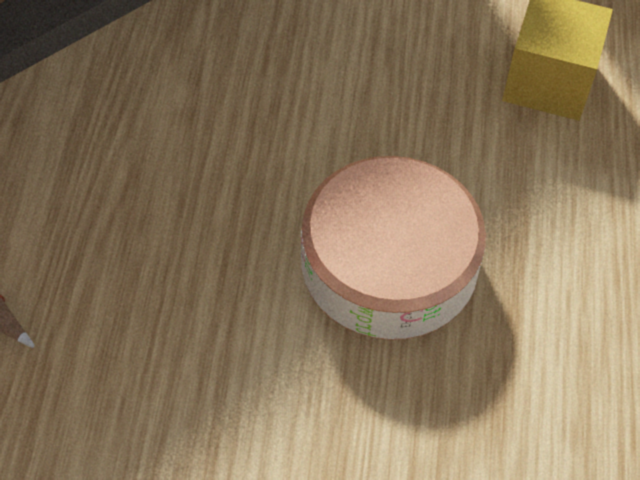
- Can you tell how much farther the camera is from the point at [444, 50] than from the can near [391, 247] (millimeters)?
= 109
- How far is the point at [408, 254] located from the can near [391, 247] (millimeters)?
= 8
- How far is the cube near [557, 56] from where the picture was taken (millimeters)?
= 580
